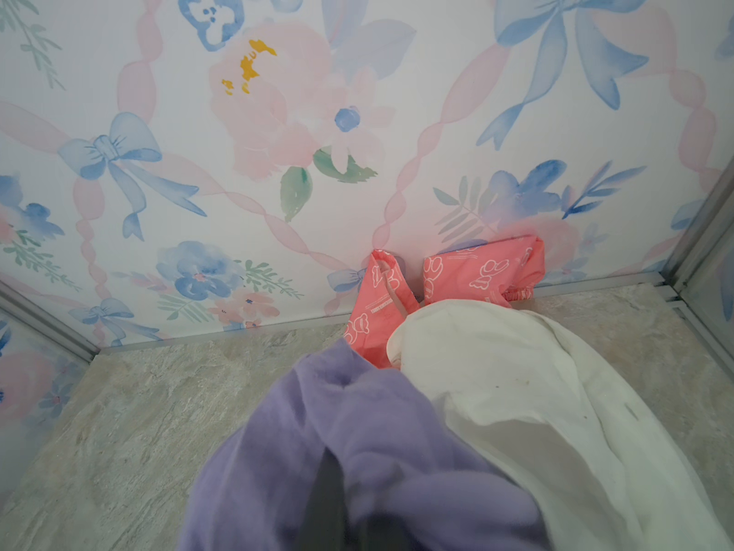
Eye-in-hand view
Which one's further back, the point at (192,520) or the point at (564,294)?
The point at (564,294)
What's the camera's distance to the point at (207,388)?
21.9 in
distance camera the point at (7,111)
14.0 in
What distance separates the point at (621,146) from the camera?
16.1 in
